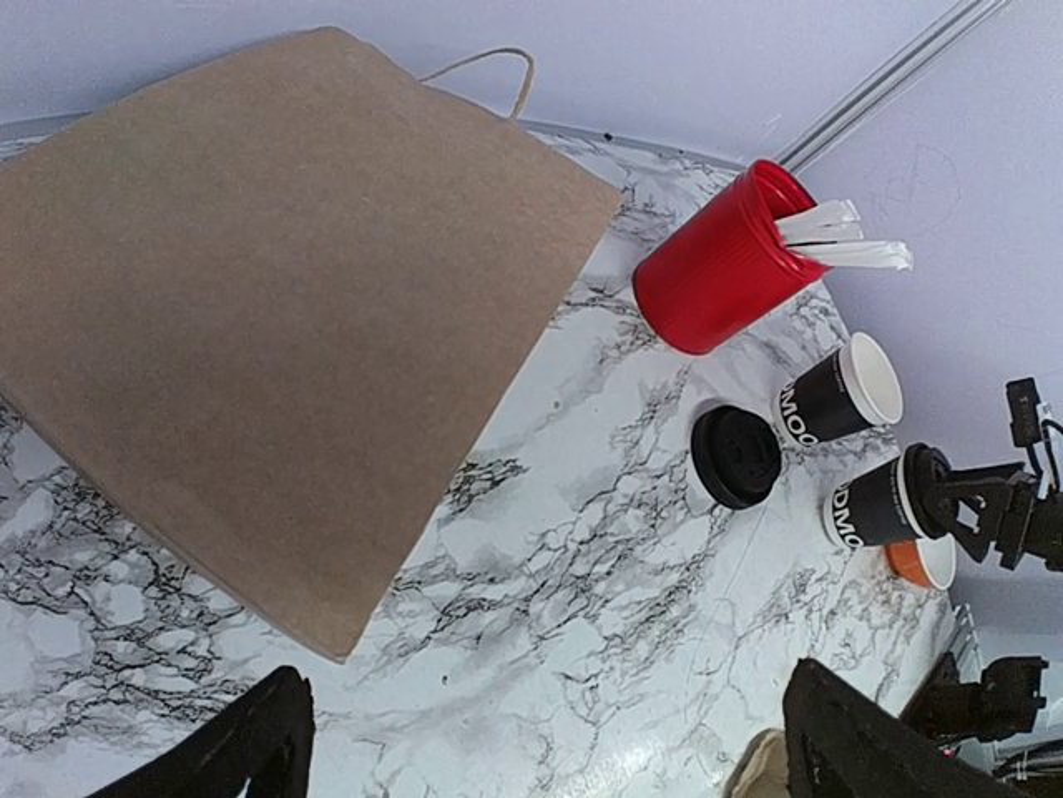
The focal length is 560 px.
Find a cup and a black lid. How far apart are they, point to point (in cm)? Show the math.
Cup: pixel (847, 394), depth ≈ 43.7 cm
Black lid: pixel (736, 456), depth ≈ 43.5 cm
Gap across the image ≈ 11.9 cm
Depth gap = 43.7 − 43.5 = 0.2 cm
Straight-line distance = √(gap across the image² + depth gap²) = √(11.9² + 0.2²) = 11.9 cm
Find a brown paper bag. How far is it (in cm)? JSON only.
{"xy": [286, 270], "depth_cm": 21.5}
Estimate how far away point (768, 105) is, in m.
0.629
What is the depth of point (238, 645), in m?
0.241
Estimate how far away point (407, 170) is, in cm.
26.7
